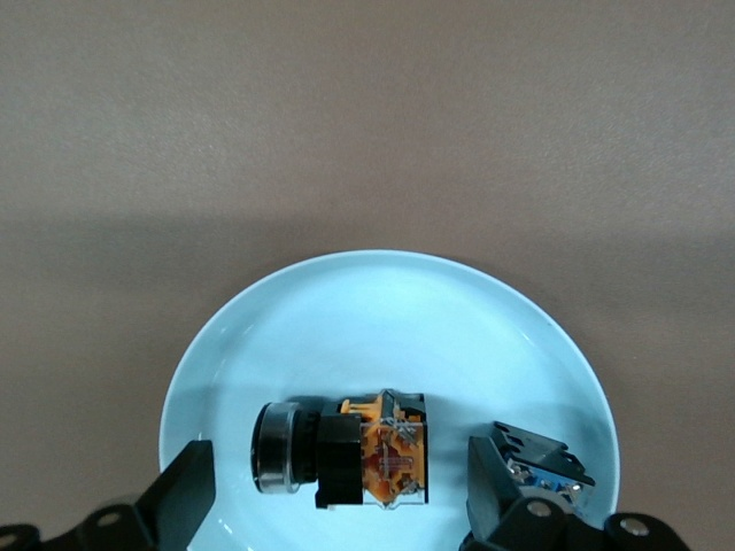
Q: distance between the orange switch at 368,451 and the black-and-blue component at 541,464?
Options: 66 millimeters | 129 millimeters
66 millimeters
What is the distance between the spot at 209,496 and the light blue plate at 379,311, measured point to point?
Options: 90 millimeters | 53 millimeters
90 millimeters
I'd like the distance from the camera to the black-and-blue component at 541,464.
Options: 167 millimeters | 111 millimeters | 251 millimeters | 378 millimeters
167 millimeters
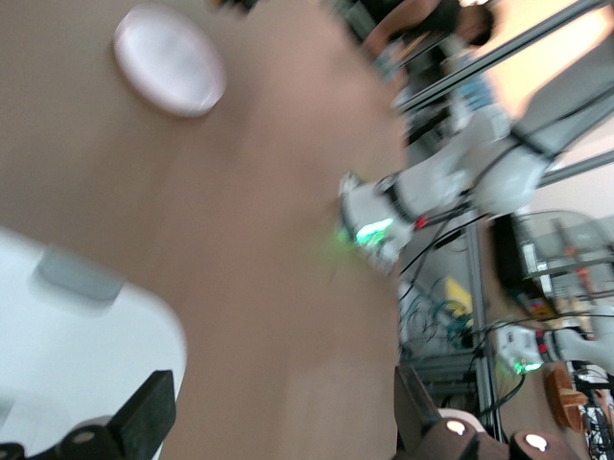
Q: distance between the spot at 131,293 and the white box at 68,356?
Options: 35 millimeters | 71 millimeters
71 millimeters
What is the distance between the spot at 79,109 and the spot at 283,118, measured point to point?
Options: 760 millimeters | 1256 millimeters | 460 millimeters
460 millimeters
I'd like the distance from the camera to the white box at 68,356.
Options: 139 millimeters | 296 millimeters | 66 millimeters
296 millimeters
